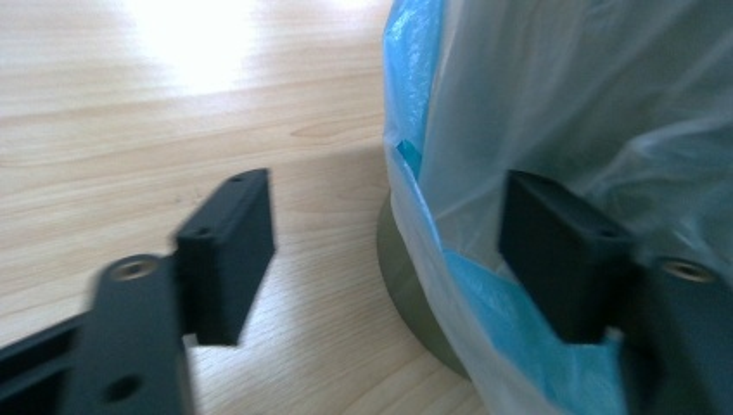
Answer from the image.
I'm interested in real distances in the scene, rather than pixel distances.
Estimate the distance that separates the point at <80, 139> and the point at <318, 184>.
Answer: About 13.3 cm
How long would a straight line from the point at <516, 225> to the point at <102, 156> be?
Answer: About 21.2 cm
Which lies at a shorter distance from the camera: the point at <516, 225> or the point at <111, 149>?
Answer: The point at <516, 225>
i need the depth for the point at <351, 57>
Answer: About 31.6 cm
